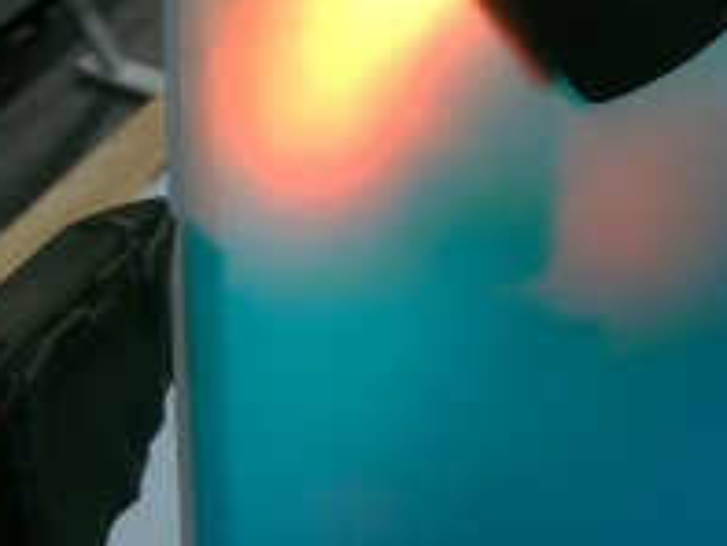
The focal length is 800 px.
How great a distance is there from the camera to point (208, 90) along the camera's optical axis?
0.279 ft

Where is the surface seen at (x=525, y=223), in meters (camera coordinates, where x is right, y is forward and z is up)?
(0.017, 0.082, 0.005)

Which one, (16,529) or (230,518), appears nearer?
(16,529)

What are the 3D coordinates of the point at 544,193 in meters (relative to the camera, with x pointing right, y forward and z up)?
(0.019, 0.082, 0.008)

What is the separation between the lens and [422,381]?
8.6 cm

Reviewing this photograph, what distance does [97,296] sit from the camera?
0.077 metres

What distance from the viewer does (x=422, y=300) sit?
0.085 meters

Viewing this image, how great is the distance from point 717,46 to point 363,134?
0.121 ft

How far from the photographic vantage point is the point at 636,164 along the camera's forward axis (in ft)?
0.265

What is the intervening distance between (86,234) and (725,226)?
68 millimetres

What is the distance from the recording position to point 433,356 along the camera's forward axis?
85 millimetres

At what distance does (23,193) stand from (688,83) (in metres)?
1.766

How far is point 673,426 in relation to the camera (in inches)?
3.29

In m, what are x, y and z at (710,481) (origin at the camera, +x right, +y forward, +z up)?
(0.036, 0.083, -0.022)

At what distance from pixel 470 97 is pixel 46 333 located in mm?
46

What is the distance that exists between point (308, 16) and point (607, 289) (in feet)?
0.139

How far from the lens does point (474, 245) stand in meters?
0.083

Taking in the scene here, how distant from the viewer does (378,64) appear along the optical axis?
0.082 meters

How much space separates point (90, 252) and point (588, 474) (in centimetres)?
5.7

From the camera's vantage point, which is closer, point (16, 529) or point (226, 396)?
point (16, 529)
